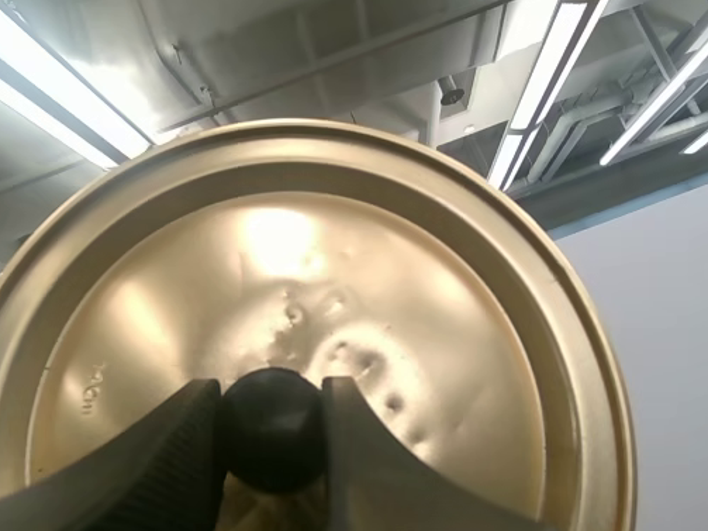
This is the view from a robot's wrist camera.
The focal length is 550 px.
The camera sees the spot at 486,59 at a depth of 2.889 metres.
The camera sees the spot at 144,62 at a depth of 2.267 metres.
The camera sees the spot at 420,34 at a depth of 2.549 metres.
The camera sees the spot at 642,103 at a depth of 4.307 metres.
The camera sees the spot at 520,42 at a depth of 2.842 metres.
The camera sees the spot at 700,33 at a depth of 3.713 metres.
